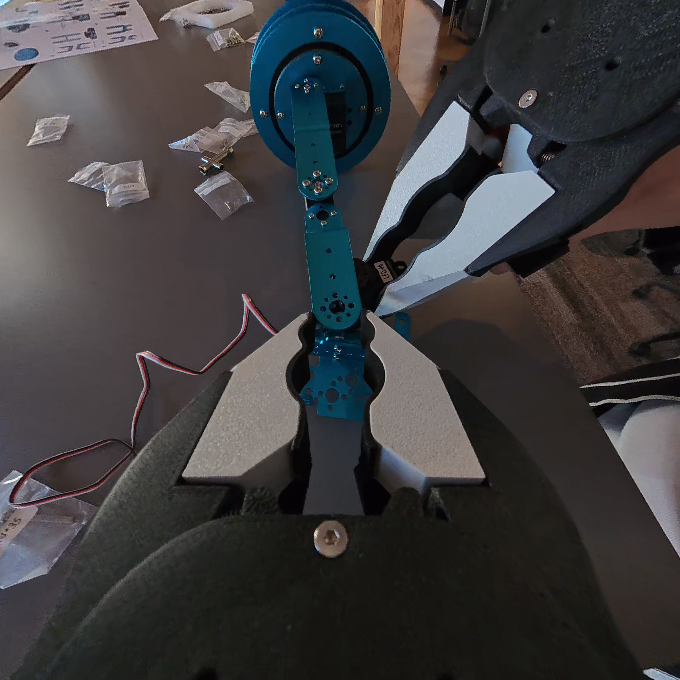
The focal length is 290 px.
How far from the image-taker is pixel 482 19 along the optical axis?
2.265 metres

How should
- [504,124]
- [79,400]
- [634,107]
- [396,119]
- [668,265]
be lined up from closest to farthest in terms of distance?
[634,107] → [504,124] → [668,265] → [79,400] → [396,119]

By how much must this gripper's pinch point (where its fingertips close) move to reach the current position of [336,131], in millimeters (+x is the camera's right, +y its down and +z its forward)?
(-2, -165, 92)

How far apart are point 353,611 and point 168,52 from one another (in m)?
0.759

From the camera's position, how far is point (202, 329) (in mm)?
213

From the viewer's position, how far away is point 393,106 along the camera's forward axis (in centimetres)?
37.5

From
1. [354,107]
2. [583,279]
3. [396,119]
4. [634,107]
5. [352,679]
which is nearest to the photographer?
[352,679]

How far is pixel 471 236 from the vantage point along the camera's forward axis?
0.413 feet

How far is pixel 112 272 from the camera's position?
9.57 inches

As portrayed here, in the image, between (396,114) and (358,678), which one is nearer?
(358,678)

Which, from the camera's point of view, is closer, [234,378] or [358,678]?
[358,678]

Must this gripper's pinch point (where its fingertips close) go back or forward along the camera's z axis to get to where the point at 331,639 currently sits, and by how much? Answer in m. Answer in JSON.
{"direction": "back", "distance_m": 0.113}

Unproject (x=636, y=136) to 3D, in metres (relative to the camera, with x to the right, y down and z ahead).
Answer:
(0.093, -0.064, 0.089)

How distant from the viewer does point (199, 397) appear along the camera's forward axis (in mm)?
85

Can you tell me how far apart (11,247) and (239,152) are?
238 mm

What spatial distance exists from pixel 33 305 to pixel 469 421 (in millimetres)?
322

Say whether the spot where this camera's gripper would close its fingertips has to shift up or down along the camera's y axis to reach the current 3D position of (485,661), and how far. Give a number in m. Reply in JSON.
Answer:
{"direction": "down", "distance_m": 0.057}

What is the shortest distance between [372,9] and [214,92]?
557.8cm

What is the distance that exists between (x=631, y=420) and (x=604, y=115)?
0.737ft

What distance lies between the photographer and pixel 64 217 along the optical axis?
0.280m

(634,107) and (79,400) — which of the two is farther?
(79,400)

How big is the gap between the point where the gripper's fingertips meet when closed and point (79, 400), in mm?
182

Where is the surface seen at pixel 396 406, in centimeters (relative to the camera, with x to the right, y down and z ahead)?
(1.6, 1.9, 8.1)

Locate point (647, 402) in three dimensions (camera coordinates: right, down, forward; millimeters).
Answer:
(229, 46, 213)

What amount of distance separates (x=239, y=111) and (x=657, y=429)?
1.774ft

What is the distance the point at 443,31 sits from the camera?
11.506 feet

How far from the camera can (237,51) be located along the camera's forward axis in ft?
1.590
